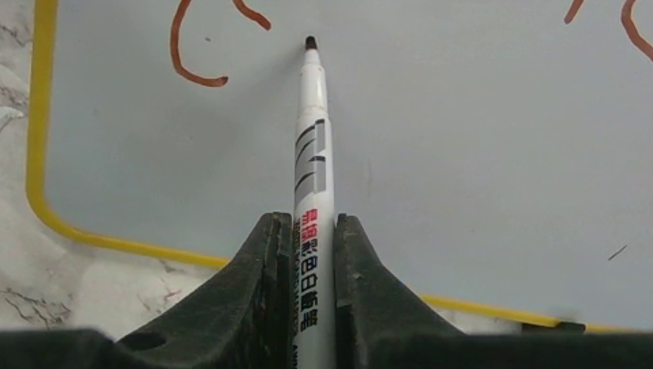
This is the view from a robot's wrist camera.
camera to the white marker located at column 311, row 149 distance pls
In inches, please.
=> 6.0 inches, roughly.
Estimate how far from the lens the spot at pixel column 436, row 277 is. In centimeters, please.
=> I'd estimate 26.8 centimeters.
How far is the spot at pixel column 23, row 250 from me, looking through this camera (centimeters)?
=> Looks like 24.8 centimeters.
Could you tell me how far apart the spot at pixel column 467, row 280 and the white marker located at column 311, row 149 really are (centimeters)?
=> Estimated: 14.7 centimeters.
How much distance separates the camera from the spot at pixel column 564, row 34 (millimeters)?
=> It's about 189 millimeters away.
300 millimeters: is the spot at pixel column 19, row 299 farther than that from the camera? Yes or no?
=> No.
